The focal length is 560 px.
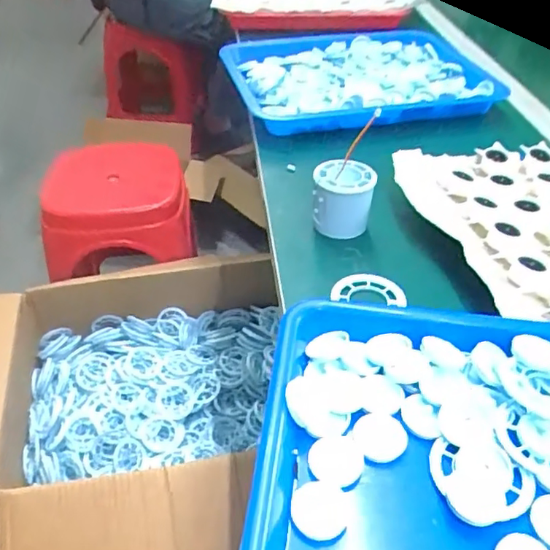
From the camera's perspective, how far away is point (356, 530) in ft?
0.994

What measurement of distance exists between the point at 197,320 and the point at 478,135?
55.9 centimetres

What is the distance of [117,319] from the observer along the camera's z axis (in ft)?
3.242

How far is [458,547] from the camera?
0.296 metres

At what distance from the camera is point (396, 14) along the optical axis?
1.025 m

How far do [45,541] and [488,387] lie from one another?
549 millimetres

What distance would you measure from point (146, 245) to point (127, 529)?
1.842 ft

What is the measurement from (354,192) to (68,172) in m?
0.954

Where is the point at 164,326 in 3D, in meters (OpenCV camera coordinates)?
(-0.197, 0.092, 0.996)

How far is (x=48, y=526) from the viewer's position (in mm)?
653

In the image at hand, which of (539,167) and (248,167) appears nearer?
(539,167)

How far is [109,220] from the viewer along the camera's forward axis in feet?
3.322

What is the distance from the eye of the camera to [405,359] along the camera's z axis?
37.6cm

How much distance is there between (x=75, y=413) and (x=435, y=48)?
77.7cm

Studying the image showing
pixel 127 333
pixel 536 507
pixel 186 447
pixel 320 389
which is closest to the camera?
pixel 536 507

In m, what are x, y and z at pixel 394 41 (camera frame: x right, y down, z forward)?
(0.180, -0.352, 0.846)

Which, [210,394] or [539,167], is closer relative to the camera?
[539,167]

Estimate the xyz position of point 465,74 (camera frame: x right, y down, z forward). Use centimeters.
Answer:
(26.6, -27.9, 77.9)

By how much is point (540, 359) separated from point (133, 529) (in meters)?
0.515

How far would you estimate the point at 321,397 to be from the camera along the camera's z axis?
353mm

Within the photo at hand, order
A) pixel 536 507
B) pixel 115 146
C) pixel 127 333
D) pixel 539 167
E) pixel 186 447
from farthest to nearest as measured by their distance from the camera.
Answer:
pixel 115 146, pixel 127 333, pixel 186 447, pixel 539 167, pixel 536 507

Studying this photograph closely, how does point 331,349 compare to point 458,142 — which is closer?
point 331,349

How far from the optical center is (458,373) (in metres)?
0.369
